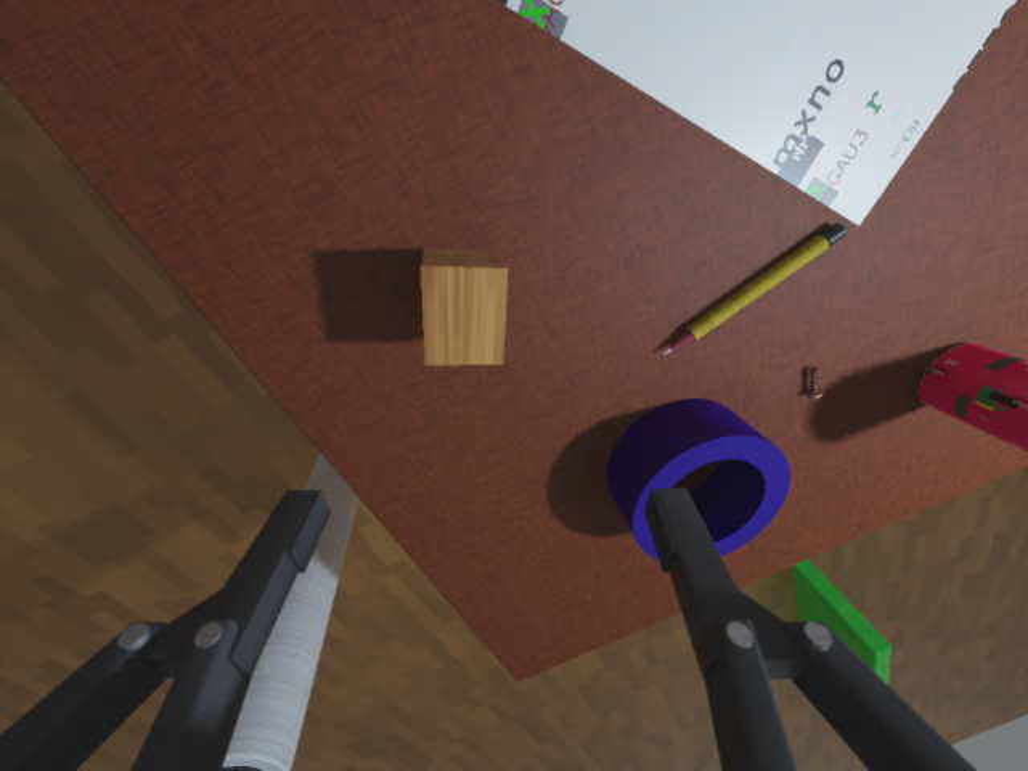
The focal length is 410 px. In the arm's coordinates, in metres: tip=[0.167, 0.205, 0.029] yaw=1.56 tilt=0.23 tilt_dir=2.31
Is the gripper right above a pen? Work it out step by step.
Pen: at (760, 285)
Going straight down, the gripper lands at: (466, 364)
Error right in the picture ≈ 0.182 m
Error up in the picture ≈ 0.020 m
Picture right, in the arm's axes = (cos(yaw), sin(yaw)) = (cos(1.56), sin(1.56)) = (0.011, 1.000)
Picture up, in the arm's axes = (-sin(yaw), cos(yaw)) = (-1.000, 0.011)
Move = error right × picture right + error up × picture up = 0.182 × (0.011, 1.000) + 0.020 × (-1.000, 0.011) = (-0.018, 0.182) m
Target = tip + move = (0.167, 0.205) + (-0.018, 0.182) = (0.149, 0.387) m
Length of the move = √((-0.018)² + 0.182²) = 0.183 m
Lined up (within 0.02 m)? 0.183 ≥ 0.02, so no
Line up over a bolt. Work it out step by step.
Bolt: at (813, 384)
Going straight down, the gripper lands at: (466, 364)
Error right in the picture ≈ 0.248 m
Error up in the picture ≈ -0.056 m
Picture right, in the arm's axes = (cos(yaw), sin(yaw)) = (cos(1.56), sin(1.56)) = (0.011, 1.000)
Picture up, in the arm's axes = (-sin(yaw), cos(yaw)) = (-1.000, 0.011)
Move = error right × picture right + error up × picture up = 0.248 × (0.011, 1.000) + (-0.056) × (-1.000, 0.011) = (0.059, 0.247) m
Target = tip + move = (0.167, 0.205) + (0.059, 0.247) = (0.226, 0.452) m
Length of the move = √(0.059² + 0.247²) = 0.254 m
Lined up before moving (within 0.02 m)? 0.254 ≥ 0.02, so no
